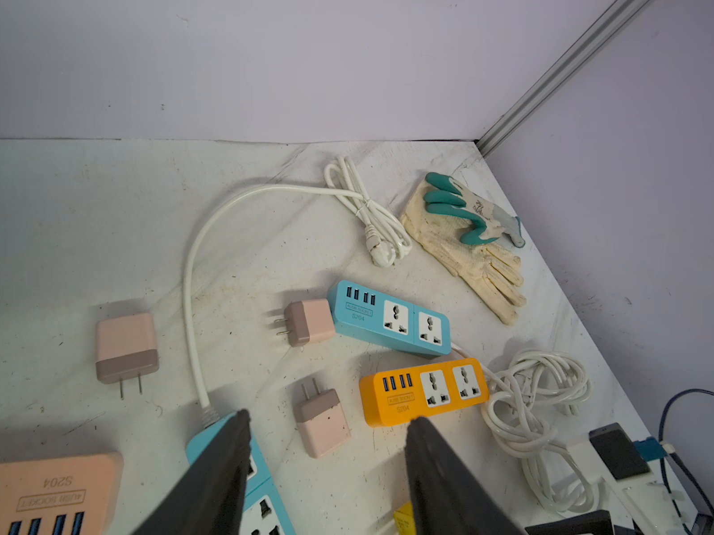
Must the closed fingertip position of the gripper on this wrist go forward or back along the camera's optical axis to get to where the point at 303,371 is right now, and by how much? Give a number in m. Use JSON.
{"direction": "forward", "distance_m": 0.224}

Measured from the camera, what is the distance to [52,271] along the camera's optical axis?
0.808ft

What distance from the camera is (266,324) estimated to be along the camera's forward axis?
0.320 metres

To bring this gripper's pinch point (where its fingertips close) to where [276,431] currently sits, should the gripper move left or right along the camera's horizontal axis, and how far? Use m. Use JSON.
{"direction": "left", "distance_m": 0.070}

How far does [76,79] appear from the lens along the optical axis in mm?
251

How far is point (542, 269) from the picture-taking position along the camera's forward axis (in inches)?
24.28

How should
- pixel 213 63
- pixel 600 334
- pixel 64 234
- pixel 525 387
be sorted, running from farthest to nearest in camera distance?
pixel 600 334 > pixel 525 387 > pixel 213 63 > pixel 64 234

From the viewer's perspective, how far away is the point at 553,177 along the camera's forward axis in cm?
63.8

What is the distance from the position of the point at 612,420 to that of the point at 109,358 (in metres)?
0.695

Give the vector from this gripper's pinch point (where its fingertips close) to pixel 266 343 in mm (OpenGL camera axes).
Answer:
(-89, -26, -216)

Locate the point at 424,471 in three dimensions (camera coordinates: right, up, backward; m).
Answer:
(0.018, -0.053, -0.085)

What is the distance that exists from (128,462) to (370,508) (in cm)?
21.8

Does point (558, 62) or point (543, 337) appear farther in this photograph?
point (558, 62)

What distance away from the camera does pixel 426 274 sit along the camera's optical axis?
1.516 feet

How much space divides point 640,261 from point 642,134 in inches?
7.79

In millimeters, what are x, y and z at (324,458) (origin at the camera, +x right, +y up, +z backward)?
(-33, -175, -295)

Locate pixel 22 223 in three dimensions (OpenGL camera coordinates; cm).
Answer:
(-30.4, 3.7, -24.8)

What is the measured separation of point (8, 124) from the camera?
25.5cm

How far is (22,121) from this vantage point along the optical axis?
25.9cm

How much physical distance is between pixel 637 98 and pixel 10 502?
0.851 m

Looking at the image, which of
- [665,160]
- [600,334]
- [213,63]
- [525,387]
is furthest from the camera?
[600,334]

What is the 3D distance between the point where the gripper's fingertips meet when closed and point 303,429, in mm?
210

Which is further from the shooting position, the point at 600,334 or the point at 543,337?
the point at 600,334

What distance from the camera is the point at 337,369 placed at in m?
0.339

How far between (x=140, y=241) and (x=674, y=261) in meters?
0.765

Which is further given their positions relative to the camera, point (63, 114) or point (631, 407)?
point (631, 407)

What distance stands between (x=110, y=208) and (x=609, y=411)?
0.757 meters
